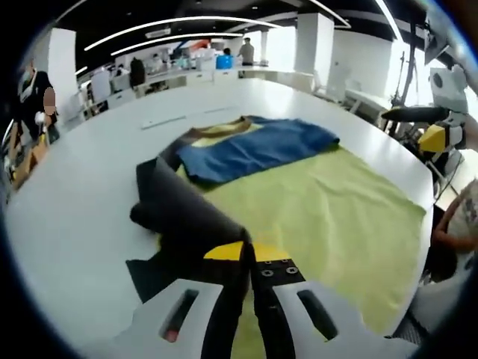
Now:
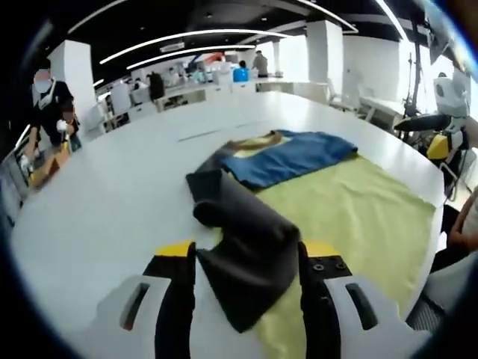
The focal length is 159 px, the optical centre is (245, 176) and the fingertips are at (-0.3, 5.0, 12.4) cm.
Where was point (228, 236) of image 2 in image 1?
[166, 246]
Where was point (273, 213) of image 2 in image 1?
[218, 214]
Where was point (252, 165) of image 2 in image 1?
[210, 156]
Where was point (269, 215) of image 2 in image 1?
[212, 216]
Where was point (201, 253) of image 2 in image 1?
[133, 264]
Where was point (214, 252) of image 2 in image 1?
[150, 264]
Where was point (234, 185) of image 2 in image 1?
[173, 182]
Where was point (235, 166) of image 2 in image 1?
[189, 157]
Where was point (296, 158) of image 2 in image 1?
[265, 148]
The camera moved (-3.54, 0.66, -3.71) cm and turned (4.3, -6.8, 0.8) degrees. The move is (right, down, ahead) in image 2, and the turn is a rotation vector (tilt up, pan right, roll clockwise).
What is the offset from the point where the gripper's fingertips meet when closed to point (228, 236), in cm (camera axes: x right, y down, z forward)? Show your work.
Match in image 1: (166, 246)
Lens distortion: too large to triangulate
Depth by eye ≈ 16.6 cm
Right of the camera ≈ -1.9 cm
Down from the camera ≈ 6.6 cm
From the fingertips = (right, down, depth) - fingertips = (-1.9, 6.6, 16.6) - (-0.3, 5.0, 12.4) = (-1.6, 1.6, 4.2) cm
Between the fingers? no
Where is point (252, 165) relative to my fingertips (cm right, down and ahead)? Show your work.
Match in image 1: (210, 156)
Lens distortion: small
With the camera's turn undone = (210, 156) rotated by (-4.3, 6.8, -0.8) degrees = (229, 169)
Shift in x = 229 - 252 = -23 px
Pixels from centre = 229 - 245 = -16 px
Depth = (focal length * move right - pixels from centre * move ahead) / shift = (159 * (-3.54) - (-16) * (-3.71)) / (-23) = (-562.86 - 59.36) / (-23) = -622.22 / (-23) = 27.1 cm
Right of the camera = (x - centre x) * depth / focal length = (252 - 245) * 27.1 / 159 = 1.2 cm
Down from the camera = (y - centre y) * depth / focal length = (165 - 176) * 27.1 / 159 = -1.9 cm
From the fingertips = (right, down, depth) - fingertips = (1.2, -1.9, 27.1) - (-0.3, 5.0, 12.4) = (1.5, -6.9, 14.7) cm
Between the fingers? no
